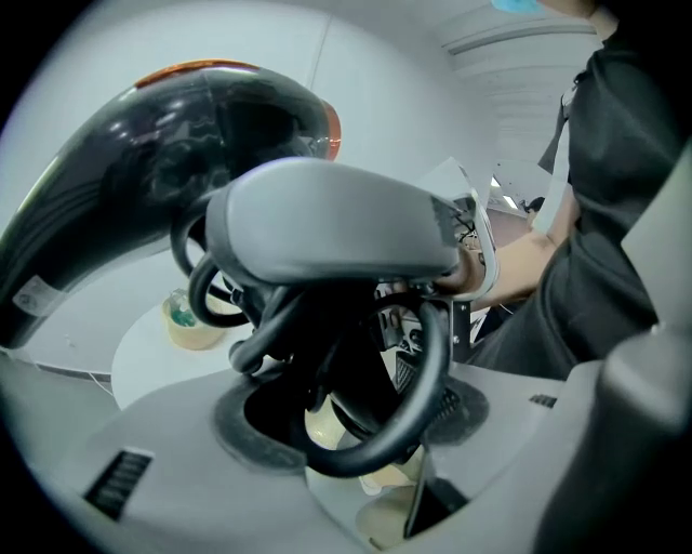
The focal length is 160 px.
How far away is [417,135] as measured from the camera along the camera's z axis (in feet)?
2.67

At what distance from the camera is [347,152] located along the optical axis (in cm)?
68.6

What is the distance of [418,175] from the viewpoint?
0.95 m

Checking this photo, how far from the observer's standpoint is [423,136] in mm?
833

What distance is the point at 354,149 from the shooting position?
2.279 feet

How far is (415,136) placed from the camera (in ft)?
2.66

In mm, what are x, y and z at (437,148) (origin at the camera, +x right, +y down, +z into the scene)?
(651, -927, 924)

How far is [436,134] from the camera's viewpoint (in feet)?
2.85

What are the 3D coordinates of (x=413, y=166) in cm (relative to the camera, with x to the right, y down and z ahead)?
(42.1, -70.7, 89.4)

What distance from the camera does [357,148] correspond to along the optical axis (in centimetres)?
69.9

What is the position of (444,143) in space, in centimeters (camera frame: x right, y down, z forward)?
(74.2, -101.6, 93.6)

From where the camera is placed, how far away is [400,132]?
2.482ft
